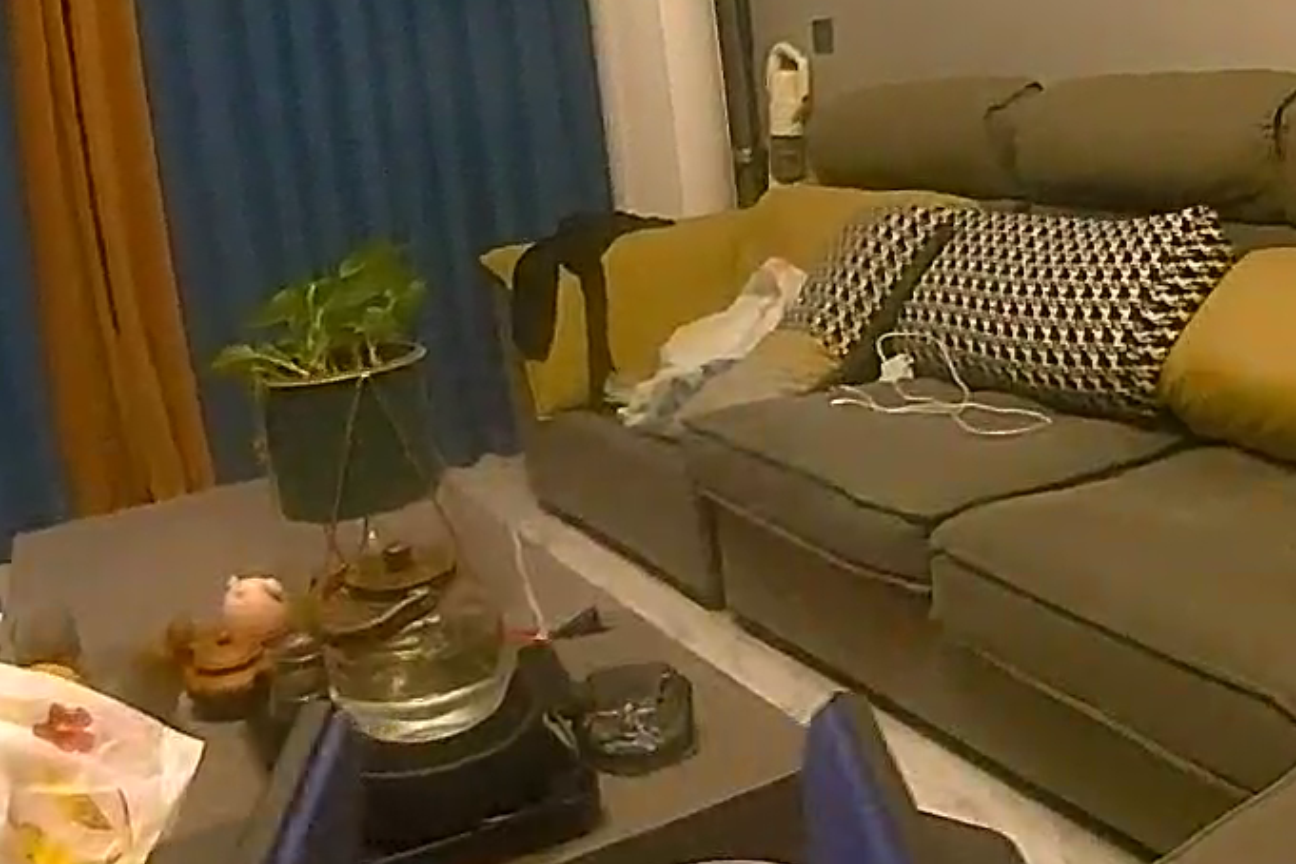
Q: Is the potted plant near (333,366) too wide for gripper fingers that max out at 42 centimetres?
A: no
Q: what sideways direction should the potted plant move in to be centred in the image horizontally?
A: right
